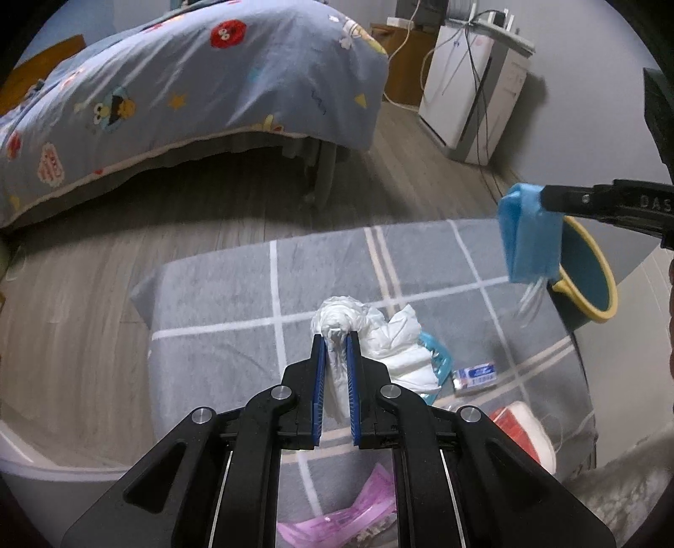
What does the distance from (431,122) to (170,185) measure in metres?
1.10

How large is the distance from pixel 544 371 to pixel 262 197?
0.72m

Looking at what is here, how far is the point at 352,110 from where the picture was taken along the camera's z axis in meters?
0.47

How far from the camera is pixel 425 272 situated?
29.7 centimetres

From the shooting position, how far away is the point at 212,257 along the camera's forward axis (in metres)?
0.28

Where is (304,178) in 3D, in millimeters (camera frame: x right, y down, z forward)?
(-97, -298, 730)

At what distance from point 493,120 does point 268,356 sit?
1105 millimetres

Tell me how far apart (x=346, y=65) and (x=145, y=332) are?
694 millimetres

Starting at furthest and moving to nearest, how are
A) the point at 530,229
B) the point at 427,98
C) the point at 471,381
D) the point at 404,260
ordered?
the point at 427,98
the point at 404,260
the point at 471,381
the point at 530,229

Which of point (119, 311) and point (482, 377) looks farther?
point (119, 311)

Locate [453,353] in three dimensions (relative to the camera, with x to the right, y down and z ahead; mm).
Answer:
(122, 79, 245)

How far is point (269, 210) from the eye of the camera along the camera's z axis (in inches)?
25.42

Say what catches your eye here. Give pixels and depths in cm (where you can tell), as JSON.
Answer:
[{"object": "bin", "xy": [590, 274]}, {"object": "mask", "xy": [530, 235], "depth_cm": 15.0}]

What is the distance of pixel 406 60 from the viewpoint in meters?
1.01

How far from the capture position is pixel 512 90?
2.023 ft

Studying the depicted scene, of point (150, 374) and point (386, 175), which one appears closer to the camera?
point (150, 374)

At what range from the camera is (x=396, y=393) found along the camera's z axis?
0.240 ft

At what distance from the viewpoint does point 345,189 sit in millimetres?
720
